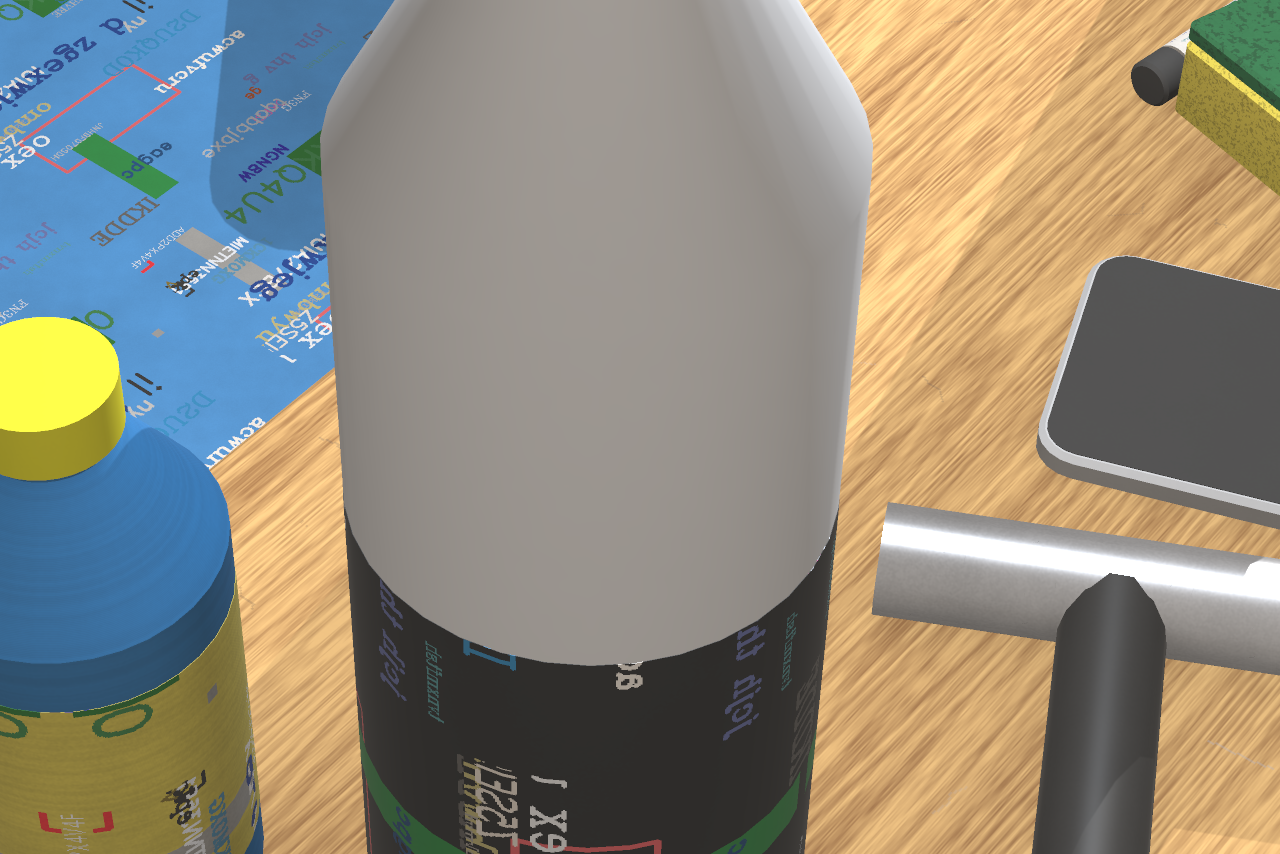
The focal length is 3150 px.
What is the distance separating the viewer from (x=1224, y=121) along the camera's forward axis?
84.8cm

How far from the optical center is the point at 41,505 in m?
0.584

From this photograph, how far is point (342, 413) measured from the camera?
0.527 m

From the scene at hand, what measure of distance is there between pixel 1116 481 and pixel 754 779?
0.733 ft

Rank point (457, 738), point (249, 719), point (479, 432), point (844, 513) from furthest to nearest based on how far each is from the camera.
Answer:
1. point (844, 513)
2. point (249, 719)
3. point (457, 738)
4. point (479, 432)

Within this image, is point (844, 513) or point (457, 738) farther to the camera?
point (844, 513)

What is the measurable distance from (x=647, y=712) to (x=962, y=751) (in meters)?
0.190

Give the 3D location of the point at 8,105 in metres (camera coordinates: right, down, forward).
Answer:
(-0.394, -0.200, 1.961)

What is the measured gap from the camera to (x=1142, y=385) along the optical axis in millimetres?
782

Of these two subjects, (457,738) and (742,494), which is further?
(457,738)

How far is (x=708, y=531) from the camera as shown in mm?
509

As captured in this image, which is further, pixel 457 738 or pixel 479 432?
pixel 457 738

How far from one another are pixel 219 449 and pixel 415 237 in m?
1.303

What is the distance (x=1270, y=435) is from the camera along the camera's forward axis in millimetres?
771

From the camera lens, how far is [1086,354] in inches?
31.06

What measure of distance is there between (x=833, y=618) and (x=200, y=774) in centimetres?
17.1

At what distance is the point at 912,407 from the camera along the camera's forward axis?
78.6cm

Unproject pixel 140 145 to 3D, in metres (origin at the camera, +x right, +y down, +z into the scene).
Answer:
(-0.308, -0.173, 1.937)

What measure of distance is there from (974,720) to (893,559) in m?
0.041

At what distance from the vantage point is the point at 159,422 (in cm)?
177.5

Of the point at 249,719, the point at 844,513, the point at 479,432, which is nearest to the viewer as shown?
the point at 479,432

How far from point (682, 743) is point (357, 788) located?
171 millimetres

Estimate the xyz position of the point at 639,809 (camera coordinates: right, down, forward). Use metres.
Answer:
(0.000, 0.068, 0.557)
